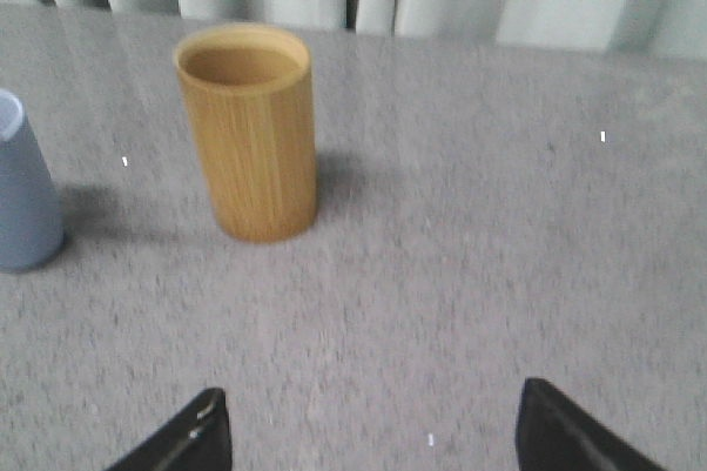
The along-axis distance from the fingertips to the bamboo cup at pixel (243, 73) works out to 30 centimetres.
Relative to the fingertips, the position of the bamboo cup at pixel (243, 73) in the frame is higher.
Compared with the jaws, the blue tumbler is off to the left.
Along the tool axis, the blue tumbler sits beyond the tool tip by 26 centimetres.
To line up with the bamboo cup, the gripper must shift left.
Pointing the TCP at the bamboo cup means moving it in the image up.
